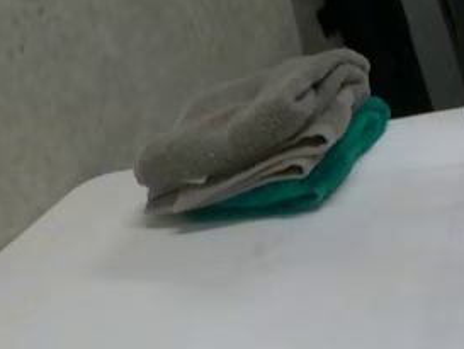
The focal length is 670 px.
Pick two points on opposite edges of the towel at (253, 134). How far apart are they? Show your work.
True span ≈ 23.8 cm
Endpoints: (136, 177), (368, 92)
Span in the image = √((368 - 136)² + (177 - 92)²) = 247 px
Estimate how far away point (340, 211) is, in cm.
56.9
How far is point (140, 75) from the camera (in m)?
1.132
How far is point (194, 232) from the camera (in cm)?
64.8
